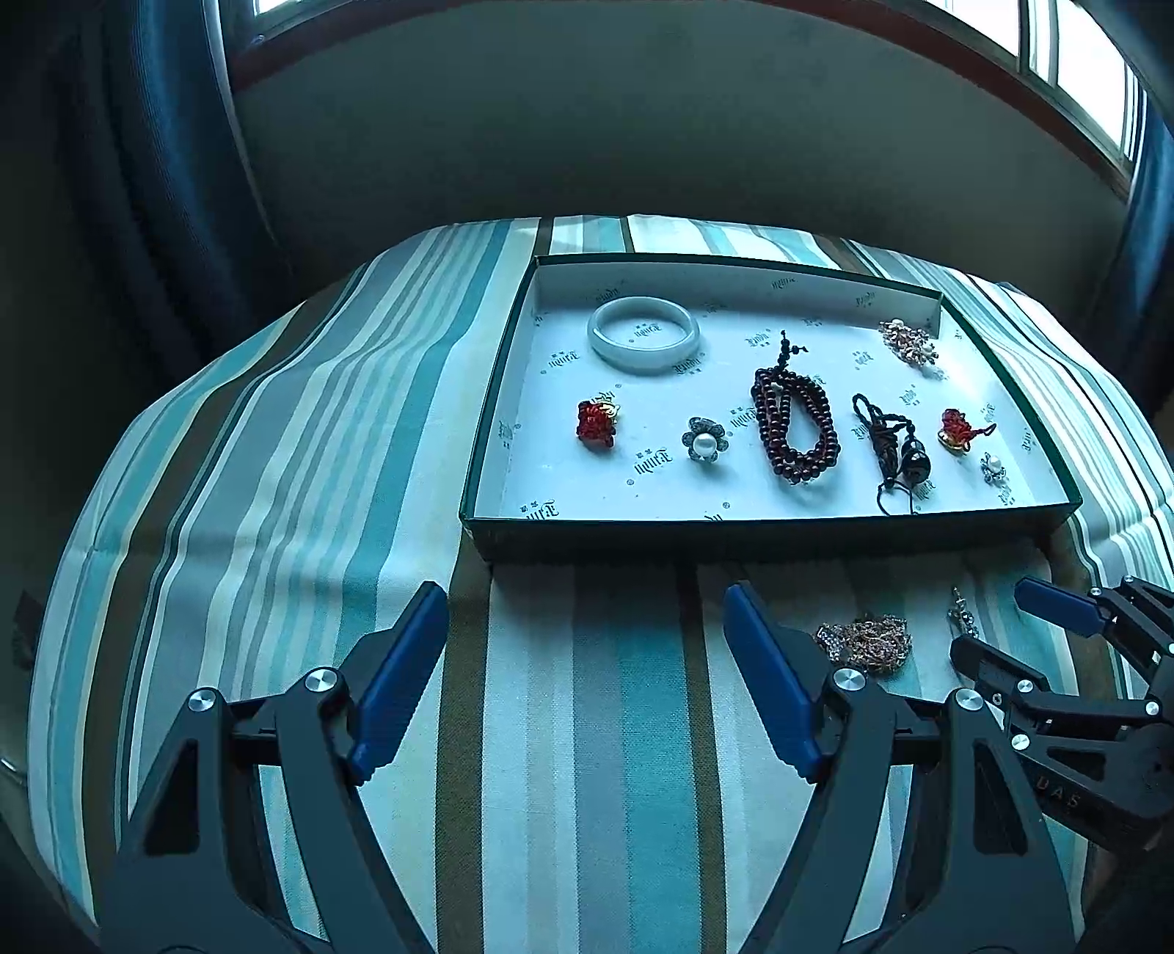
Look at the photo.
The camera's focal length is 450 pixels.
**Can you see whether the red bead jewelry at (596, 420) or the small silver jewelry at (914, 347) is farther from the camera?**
The small silver jewelry

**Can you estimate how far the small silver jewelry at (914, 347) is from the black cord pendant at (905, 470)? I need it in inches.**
Around 5.1 inches

